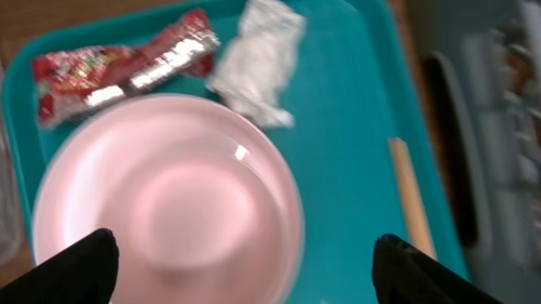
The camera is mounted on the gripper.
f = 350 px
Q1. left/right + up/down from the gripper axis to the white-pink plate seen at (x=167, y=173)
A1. Left: 5.7 cm and down: 7.1 cm.

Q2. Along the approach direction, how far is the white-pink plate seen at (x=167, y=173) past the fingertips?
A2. 14.1 cm.

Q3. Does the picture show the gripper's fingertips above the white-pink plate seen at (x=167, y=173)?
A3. No.

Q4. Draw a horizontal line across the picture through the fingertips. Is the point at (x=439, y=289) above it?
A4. No.

